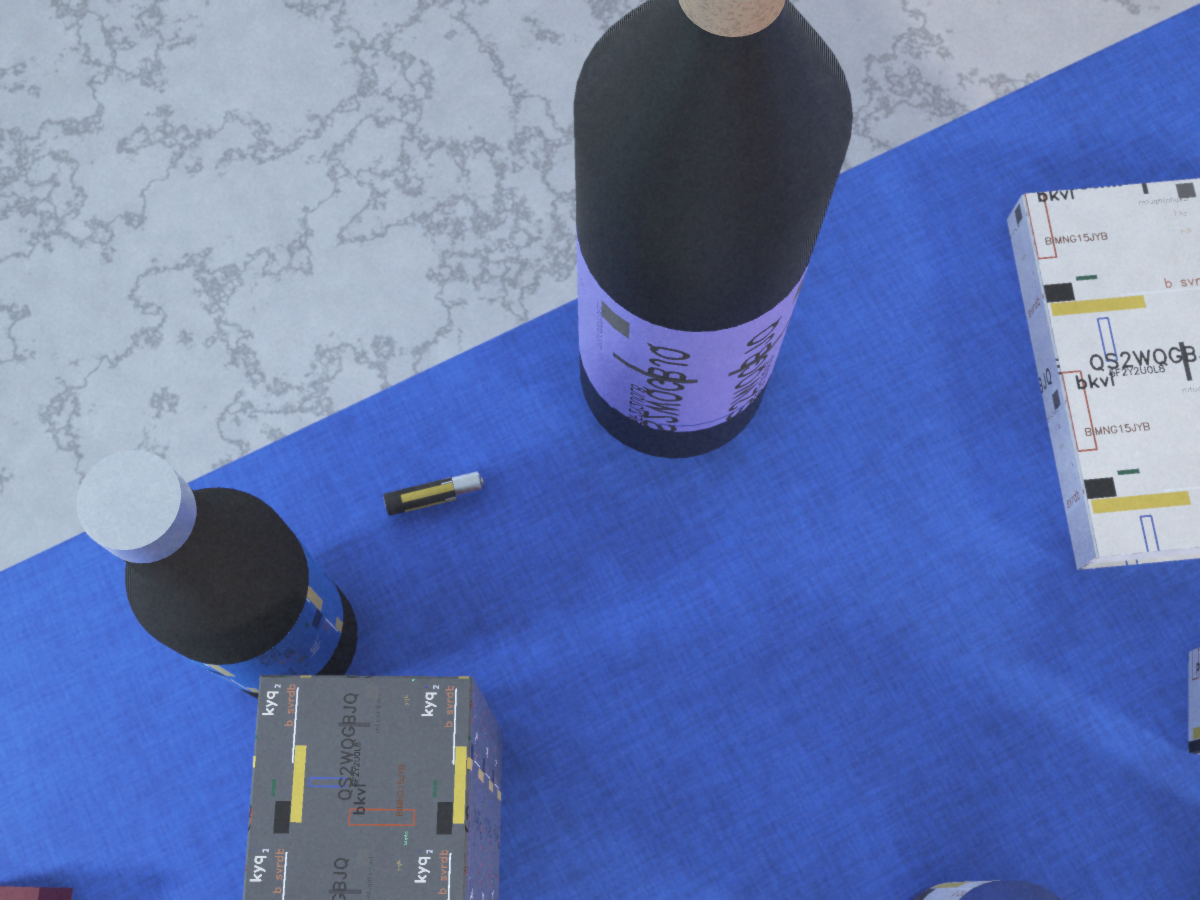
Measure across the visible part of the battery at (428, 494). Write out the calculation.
Physical size ≈ 4.5 cm
Opposite edges: (385, 505), (483, 481)
Apparent size = √((483 - 385)² + (505 - 481)²) = 101 px
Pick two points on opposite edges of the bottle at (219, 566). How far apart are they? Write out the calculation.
Physical size ≈ 5.8 cm
Opposite edges: (172, 648), (259, 499)
Apparent size = √((259 - 172)² + (648 - 499)²) = 173 px
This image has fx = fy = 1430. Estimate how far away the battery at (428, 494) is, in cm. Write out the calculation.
Distance = focal length × physical size / apparent size = 1430 × 4.5 / 101 = 63.7 cm
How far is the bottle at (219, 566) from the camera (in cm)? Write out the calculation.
Distance = focal length × physical size / apparent size = 1430 × 5.8 / 173 = 47.9 cm
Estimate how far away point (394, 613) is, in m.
0.64
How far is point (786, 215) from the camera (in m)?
0.44
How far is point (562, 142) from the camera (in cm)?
161.1
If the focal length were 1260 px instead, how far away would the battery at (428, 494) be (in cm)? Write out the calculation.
Distance = focal length × physical size / apparent size = 1260 × 4.5 / 101 = 56.1 cm
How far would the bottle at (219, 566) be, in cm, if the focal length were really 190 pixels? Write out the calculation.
Distance = focal length × physical size / apparent size = 190 × 5.8 / 173 = 6.4 cm
